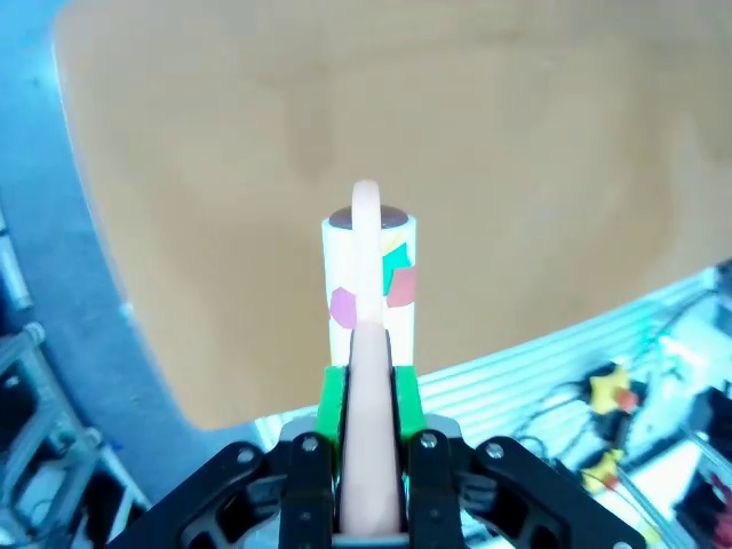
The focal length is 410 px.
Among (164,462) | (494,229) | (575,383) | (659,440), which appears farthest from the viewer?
(164,462)

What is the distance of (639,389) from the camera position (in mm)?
768

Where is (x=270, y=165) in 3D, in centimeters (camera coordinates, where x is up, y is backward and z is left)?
(12.5, -43.0, 10.3)

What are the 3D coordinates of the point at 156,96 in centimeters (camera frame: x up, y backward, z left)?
(20.0, -38.1, 22.8)

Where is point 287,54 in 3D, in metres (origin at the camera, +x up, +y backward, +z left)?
(0.242, -0.393, 0.083)

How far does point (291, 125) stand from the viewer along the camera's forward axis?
0.420m

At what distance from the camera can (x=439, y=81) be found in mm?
430

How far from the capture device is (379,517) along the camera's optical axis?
8.7cm

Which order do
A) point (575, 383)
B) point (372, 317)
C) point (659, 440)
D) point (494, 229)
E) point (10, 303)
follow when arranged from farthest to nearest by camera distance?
point (10, 303), point (659, 440), point (575, 383), point (494, 229), point (372, 317)

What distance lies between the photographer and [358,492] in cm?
9.3

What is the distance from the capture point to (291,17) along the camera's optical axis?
0.379m

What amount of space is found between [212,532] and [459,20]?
0.509m

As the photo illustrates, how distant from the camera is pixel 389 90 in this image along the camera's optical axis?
1.397 ft

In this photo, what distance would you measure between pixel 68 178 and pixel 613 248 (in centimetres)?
145.3

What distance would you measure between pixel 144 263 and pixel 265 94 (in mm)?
237

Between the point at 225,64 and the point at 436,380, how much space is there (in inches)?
20.98

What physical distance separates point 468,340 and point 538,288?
0.121 metres

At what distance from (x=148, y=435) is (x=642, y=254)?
1.682 meters

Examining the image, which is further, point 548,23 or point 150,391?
point 150,391

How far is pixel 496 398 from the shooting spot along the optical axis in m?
0.689

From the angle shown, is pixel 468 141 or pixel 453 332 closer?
pixel 468 141

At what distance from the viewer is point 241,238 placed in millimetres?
450

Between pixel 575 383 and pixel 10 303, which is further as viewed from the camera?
pixel 10 303
